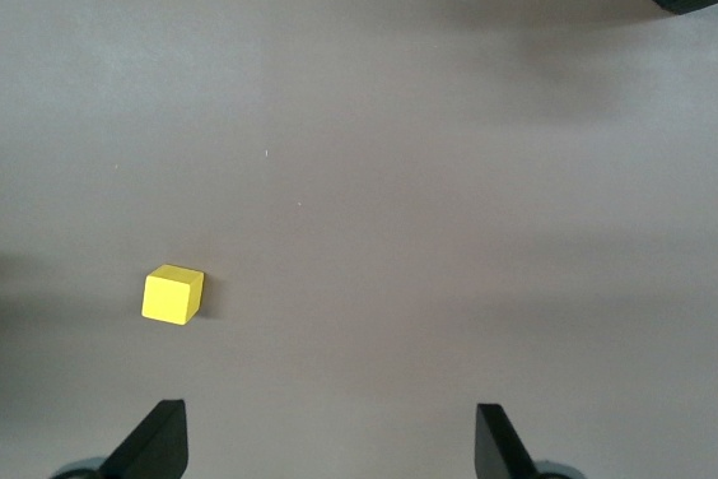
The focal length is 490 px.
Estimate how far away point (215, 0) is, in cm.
52.0
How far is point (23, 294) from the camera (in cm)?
59.4
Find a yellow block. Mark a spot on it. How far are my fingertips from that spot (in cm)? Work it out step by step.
Where the fingertips would meet: at (336, 415), depth ≈ 16.4 cm
Yellow block: at (175, 288), depth ≈ 54.0 cm
Ahead = object depth - fingertip depth = 54.0 - 16.4 = 37.6 cm
Right of the fingertips ≈ -20.2 cm
Down from the fingertips ≈ -0.2 cm
Straight-line distance = sqrt(ahead^2 + right^2 + down^2) = sqrt(37.6^2 + (-20.2)^2 + (-0.2)^2) = 42.7 cm
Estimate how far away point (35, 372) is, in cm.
61.8
